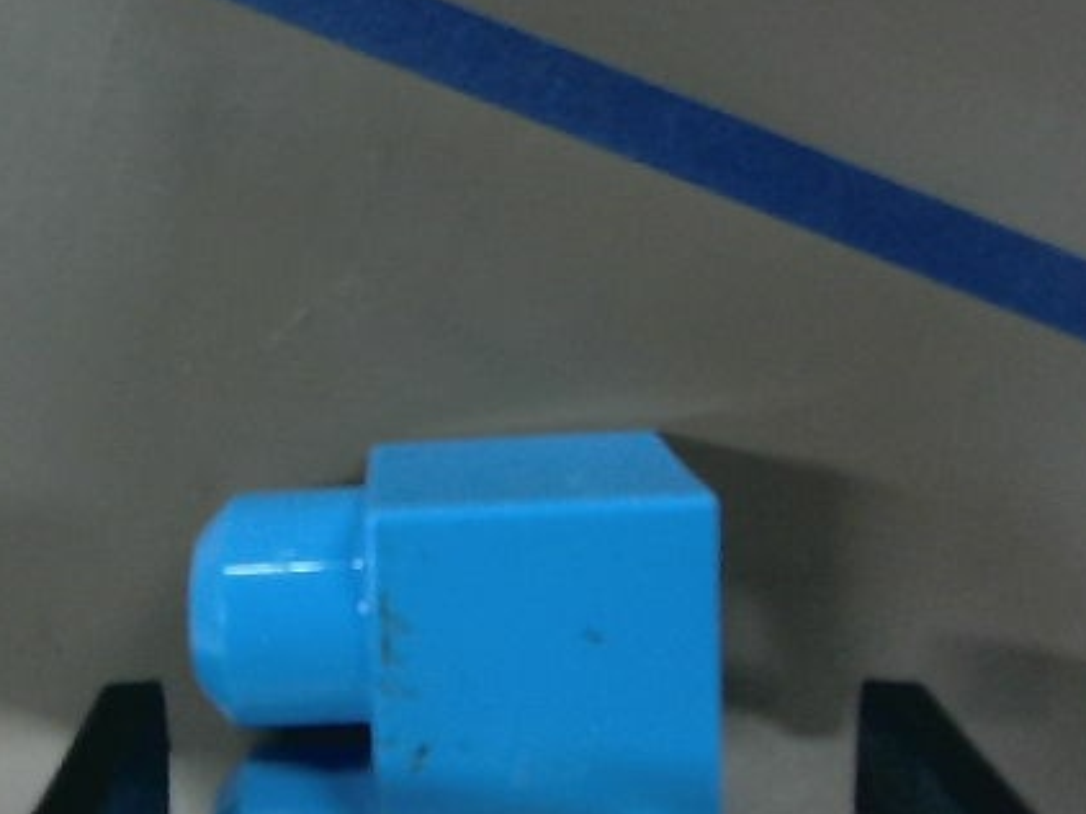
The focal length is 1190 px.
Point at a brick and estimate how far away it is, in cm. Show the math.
Location: (500, 665)
Edges: (194, 664), (721, 664)
Size in pixels = 721 - 194 = 527 px
True size: about 5.5 cm
Depth = focal length * true size / size in pixels = 1190 * 5.5 / 527 = 12.4 cm
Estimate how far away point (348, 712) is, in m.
0.13
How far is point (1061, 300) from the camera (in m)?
0.15
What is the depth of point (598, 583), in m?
0.12
